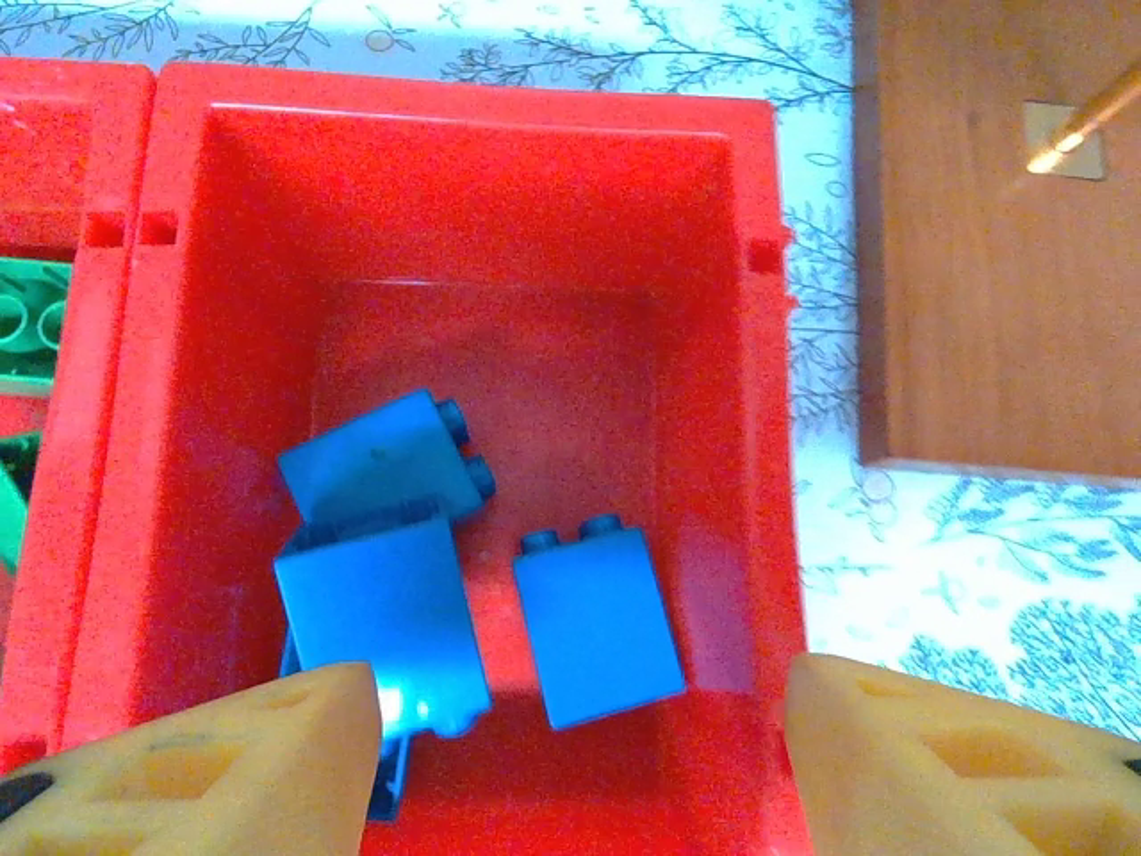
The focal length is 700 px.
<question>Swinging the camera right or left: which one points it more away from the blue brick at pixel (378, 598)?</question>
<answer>right</answer>
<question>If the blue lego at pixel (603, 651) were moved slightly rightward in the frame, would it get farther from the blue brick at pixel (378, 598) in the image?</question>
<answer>yes</answer>
